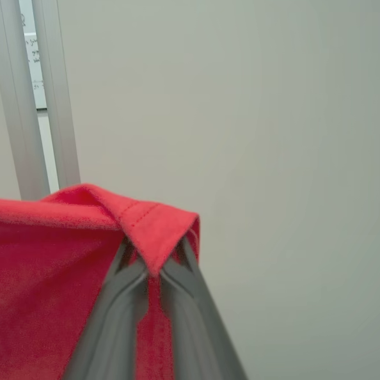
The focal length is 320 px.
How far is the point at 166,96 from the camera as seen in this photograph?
419 mm

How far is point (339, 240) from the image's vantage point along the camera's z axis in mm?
515

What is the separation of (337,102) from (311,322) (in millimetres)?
345

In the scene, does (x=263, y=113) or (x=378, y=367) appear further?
(x=378, y=367)

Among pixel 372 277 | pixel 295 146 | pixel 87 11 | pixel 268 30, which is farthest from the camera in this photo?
pixel 372 277

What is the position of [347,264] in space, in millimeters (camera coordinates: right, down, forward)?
(245, 118, 528)

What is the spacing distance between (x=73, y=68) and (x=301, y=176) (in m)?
0.346

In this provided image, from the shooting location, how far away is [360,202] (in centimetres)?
50.6

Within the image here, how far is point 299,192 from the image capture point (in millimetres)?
484

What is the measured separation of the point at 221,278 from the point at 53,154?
307 millimetres

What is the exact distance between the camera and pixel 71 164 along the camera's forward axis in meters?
0.412

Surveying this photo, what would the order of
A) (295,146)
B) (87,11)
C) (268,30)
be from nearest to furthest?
(87,11), (268,30), (295,146)

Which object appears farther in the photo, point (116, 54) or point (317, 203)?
point (317, 203)

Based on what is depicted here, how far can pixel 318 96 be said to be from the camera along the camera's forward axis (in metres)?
0.457

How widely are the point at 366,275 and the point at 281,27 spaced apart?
0.398 meters

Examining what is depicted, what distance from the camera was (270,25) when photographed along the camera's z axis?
1.394ft

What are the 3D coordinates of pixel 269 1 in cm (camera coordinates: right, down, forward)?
(9.8, -23.7, 41.8)

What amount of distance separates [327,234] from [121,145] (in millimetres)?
336

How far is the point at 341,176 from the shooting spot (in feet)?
1.610

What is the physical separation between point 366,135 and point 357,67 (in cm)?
9.4

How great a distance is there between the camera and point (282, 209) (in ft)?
1.593

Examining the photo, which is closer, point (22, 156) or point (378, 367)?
point (22, 156)

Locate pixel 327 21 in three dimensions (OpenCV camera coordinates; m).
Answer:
(0.175, -0.218, 0.437)
